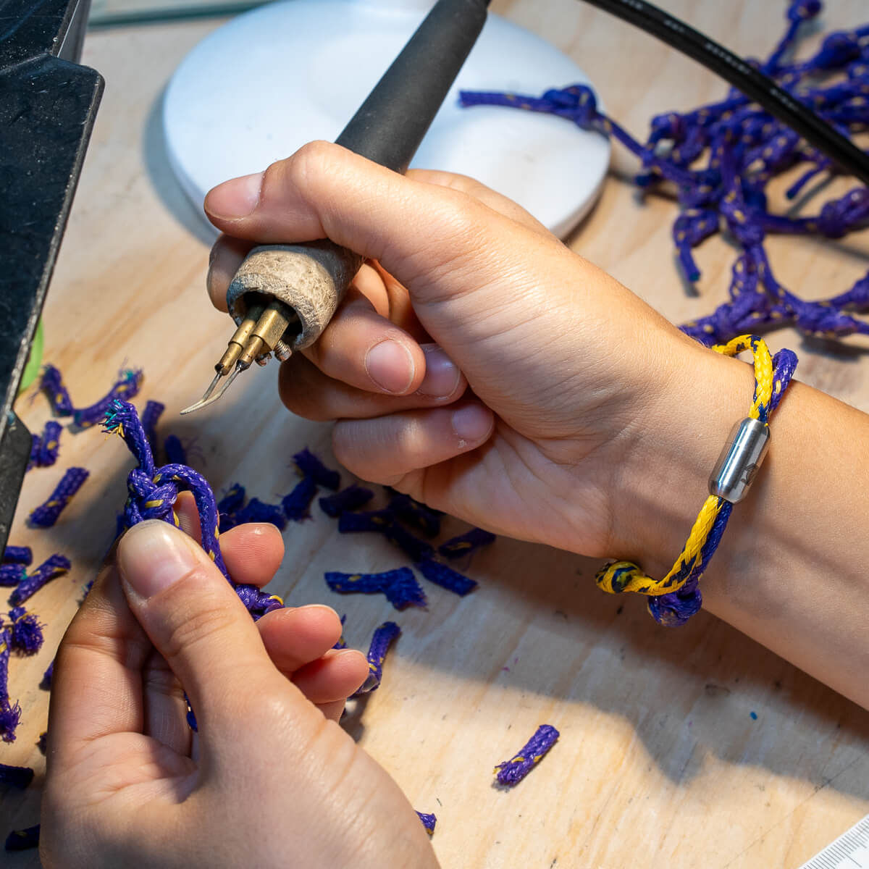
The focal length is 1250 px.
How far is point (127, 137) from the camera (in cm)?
39.0
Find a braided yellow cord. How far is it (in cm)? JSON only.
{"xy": [712, 504], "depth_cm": 26.3}
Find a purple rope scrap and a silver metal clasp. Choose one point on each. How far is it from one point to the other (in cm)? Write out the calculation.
Purple rope scrap: pixel (164, 494), depth ≈ 24.7 cm
Silver metal clasp: pixel (739, 460), depth ≈ 26.2 cm
Offset across the image ≈ 11.7 cm
Depth offset = 26.2 − 24.7 = 1.5 cm
Distance = √(offset across the image² + depth offset²) = √(11.7² + 1.5²) = 11.8 cm
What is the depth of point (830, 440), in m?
0.275
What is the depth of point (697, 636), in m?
0.294
